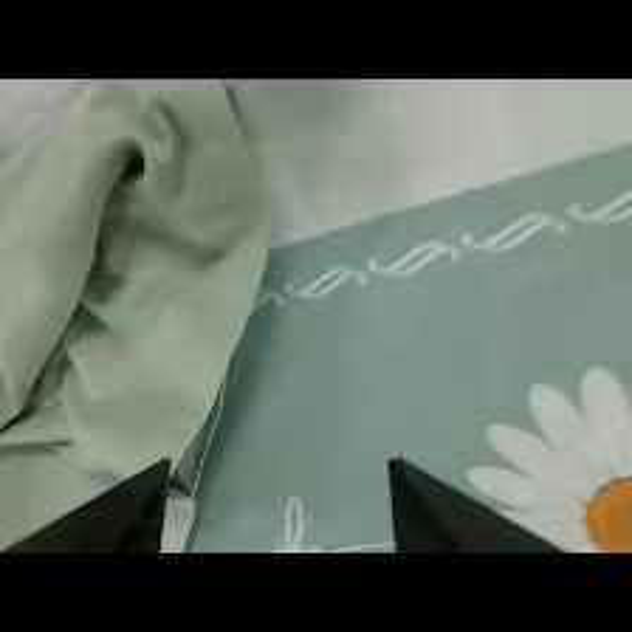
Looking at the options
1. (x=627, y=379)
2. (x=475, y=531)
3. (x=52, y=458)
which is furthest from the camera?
(x=52, y=458)

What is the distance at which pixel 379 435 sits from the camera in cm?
29.1

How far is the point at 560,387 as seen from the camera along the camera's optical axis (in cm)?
25.9

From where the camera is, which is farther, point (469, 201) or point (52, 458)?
point (52, 458)

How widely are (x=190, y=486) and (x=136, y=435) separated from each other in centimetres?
3.8

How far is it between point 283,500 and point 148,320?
111 millimetres

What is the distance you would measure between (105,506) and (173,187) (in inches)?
6.80

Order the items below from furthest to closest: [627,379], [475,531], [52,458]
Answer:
[52,458]
[627,379]
[475,531]

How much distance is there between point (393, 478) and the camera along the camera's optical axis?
189 millimetres

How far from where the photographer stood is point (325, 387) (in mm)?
293

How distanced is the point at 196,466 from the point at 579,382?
7.17 inches

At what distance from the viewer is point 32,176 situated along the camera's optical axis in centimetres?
31.2

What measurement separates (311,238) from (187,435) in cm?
11.8

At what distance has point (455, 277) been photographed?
26.1 centimetres

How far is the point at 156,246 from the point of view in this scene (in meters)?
0.305

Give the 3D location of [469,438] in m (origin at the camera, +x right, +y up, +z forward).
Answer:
(0.084, -0.038, 0.278)

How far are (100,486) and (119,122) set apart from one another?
0.192 meters

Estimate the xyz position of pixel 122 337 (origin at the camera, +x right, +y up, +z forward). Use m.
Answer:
(-0.076, 0.007, 0.325)

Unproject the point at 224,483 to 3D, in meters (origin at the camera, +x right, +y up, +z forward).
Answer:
(-0.025, -0.067, 0.328)

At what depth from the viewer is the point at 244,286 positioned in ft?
0.959

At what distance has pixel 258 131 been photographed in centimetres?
27.1

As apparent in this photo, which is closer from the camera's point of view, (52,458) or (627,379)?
(627,379)
